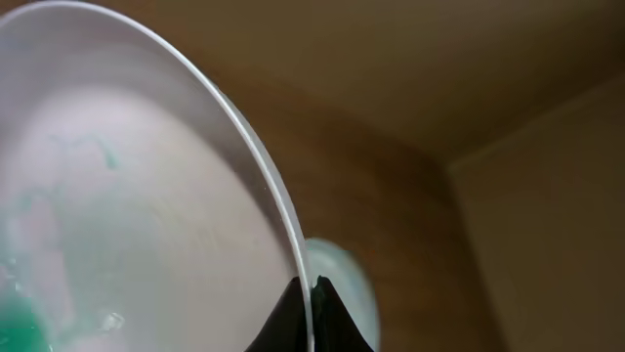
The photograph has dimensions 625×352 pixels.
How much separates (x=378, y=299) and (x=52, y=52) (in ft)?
1.527

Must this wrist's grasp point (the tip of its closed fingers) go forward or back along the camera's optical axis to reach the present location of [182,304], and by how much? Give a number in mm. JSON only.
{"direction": "forward", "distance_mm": 22}

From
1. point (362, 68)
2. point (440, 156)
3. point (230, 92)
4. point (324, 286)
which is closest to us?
point (324, 286)

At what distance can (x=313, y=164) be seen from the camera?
523 millimetres

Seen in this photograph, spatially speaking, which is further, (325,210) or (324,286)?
(325,210)

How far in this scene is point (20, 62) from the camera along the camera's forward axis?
0.128 meters

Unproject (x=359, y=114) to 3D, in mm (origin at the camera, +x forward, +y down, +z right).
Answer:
(676, -127, 107)

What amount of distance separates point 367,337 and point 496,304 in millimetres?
407

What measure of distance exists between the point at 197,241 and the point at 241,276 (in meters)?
0.021

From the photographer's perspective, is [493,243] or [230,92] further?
[493,243]

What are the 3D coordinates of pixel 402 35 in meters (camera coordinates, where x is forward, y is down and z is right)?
(0.516, -0.227, 0.152)

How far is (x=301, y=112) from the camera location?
57.0 centimetres

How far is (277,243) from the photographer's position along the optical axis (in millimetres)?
104

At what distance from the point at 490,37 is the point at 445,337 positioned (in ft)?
1.676

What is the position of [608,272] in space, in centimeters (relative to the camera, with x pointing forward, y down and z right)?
(55.5, 17.2, 52.8)

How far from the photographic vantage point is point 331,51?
0.534 m

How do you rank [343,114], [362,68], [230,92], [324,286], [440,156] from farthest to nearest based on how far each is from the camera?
[440,156]
[343,114]
[362,68]
[230,92]
[324,286]

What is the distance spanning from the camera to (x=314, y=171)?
51.7cm

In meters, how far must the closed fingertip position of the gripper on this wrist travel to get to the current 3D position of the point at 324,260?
0.348

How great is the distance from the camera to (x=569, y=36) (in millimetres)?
541

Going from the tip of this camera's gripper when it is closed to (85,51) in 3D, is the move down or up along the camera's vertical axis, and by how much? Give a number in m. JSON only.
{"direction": "up", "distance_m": 0.080}

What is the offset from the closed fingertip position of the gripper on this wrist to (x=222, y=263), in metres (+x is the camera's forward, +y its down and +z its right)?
(0.018, -0.003, -0.031)

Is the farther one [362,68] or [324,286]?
[362,68]

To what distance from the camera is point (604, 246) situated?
56.7cm

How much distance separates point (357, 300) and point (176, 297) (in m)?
0.363

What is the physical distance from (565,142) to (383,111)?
382mm

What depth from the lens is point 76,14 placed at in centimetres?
10.6
